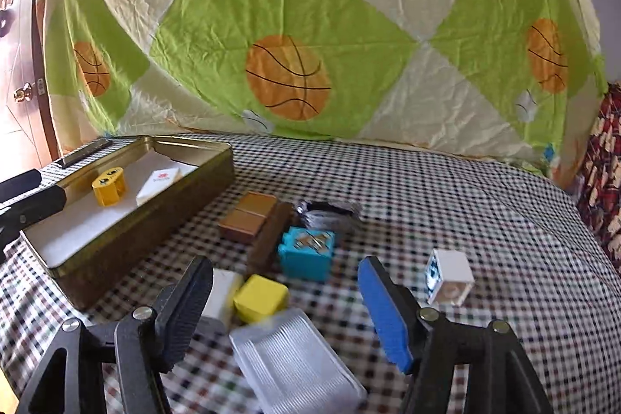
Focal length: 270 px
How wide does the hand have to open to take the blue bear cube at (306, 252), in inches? 1.7 in
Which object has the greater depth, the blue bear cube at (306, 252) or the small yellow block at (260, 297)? The blue bear cube
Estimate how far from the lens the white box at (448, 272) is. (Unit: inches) 6.9 in
